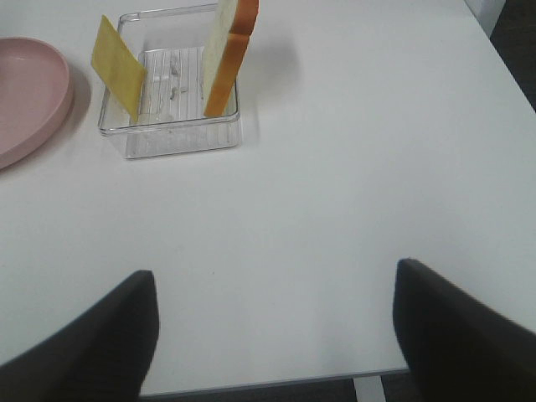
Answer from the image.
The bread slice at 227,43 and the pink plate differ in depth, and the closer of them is the bread slice.
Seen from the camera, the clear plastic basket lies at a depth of 52 centimetres.
